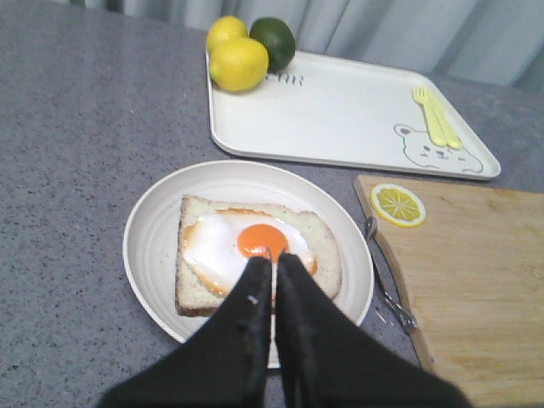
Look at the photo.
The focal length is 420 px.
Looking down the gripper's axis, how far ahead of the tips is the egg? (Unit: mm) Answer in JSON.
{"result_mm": 196}
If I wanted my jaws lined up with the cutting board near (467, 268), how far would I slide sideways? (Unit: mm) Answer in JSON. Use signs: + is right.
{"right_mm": 184}
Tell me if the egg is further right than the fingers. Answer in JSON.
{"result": false}
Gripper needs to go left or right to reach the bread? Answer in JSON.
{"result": "left"}
